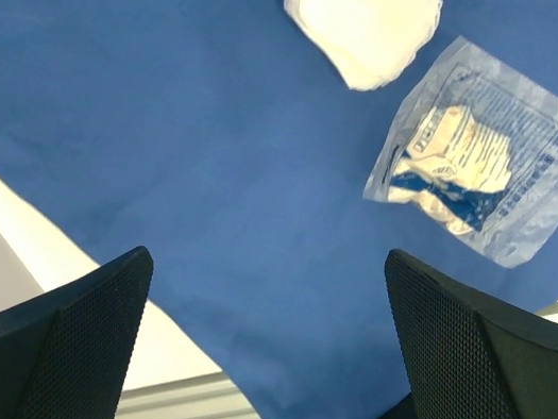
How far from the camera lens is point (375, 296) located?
31.6cm

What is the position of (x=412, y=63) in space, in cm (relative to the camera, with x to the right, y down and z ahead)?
(7.6, -8.3, 23.4)

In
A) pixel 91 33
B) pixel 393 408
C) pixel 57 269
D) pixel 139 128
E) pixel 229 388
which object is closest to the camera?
pixel 91 33

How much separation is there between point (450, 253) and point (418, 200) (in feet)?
0.17

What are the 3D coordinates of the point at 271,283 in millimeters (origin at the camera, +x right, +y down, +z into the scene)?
(-6, 56, 318)

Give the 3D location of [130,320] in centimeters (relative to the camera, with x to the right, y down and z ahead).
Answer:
(-4.6, 3.4, 12.8)

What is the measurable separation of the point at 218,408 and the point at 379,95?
32.6 cm

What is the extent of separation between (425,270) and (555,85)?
185 mm

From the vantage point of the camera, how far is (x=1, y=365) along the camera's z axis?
2.64 inches

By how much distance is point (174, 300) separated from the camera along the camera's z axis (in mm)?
331

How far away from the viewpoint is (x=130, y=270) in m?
0.13

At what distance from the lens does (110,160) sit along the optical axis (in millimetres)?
279

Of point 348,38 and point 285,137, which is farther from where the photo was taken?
point 285,137

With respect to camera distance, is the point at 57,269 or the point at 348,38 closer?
the point at 348,38

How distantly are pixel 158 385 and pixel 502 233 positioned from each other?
0.33 meters

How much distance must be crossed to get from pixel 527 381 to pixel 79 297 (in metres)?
0.09

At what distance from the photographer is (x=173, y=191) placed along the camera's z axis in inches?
11.29

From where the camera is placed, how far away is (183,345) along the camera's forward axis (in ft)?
1.21

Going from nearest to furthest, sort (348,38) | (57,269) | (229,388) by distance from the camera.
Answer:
(348,38), (57,269), (229,388)

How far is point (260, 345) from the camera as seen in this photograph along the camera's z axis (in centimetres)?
34.1

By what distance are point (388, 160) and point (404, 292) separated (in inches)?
5.25

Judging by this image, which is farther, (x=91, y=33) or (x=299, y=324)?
(x=299, y=324)

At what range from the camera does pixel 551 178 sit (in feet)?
0.84
